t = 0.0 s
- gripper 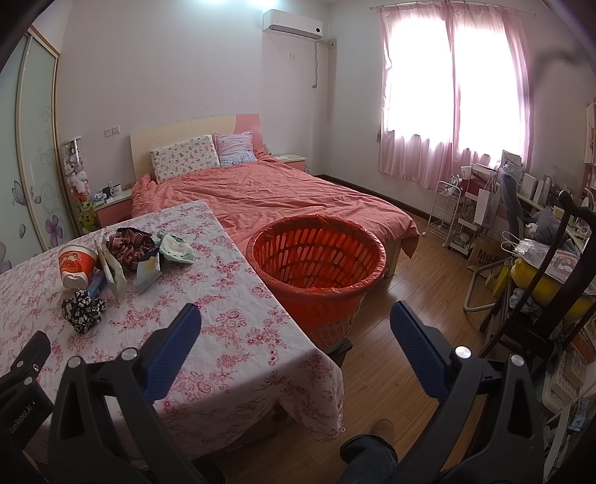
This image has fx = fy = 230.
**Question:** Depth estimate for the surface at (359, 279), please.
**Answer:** About 0.53m.

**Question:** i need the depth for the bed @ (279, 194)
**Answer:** About 1.49m.

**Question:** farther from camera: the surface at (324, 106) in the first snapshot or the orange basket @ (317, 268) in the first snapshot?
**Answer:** The surface at (324, 106) in the first snapshot.

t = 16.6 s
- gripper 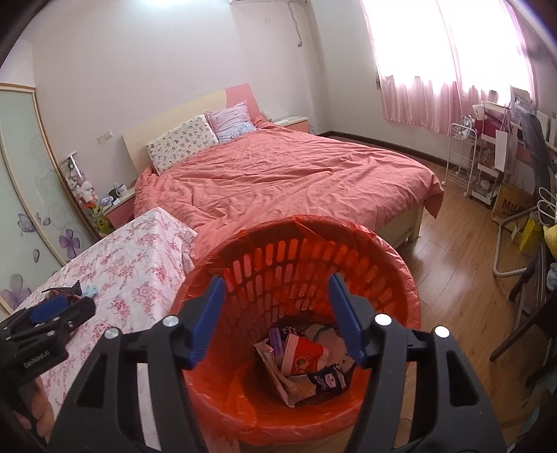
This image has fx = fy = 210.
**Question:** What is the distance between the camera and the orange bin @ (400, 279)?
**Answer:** About 0.19m.

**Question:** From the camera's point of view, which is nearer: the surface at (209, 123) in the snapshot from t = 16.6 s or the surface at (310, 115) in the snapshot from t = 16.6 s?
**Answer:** The surface at (209, 123) in the snapshot from t = 16.6 s.

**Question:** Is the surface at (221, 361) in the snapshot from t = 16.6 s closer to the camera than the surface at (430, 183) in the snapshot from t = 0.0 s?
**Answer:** Yes.

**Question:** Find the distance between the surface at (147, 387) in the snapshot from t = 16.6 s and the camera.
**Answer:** About 0.14m.

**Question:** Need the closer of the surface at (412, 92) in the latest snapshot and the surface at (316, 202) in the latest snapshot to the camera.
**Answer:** The surface at (316, 202) in the latest snapshot.

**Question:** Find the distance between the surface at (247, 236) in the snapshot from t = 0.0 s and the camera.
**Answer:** About 0.96m.

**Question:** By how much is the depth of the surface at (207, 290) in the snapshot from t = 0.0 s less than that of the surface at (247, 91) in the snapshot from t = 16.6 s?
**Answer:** 1.73m.

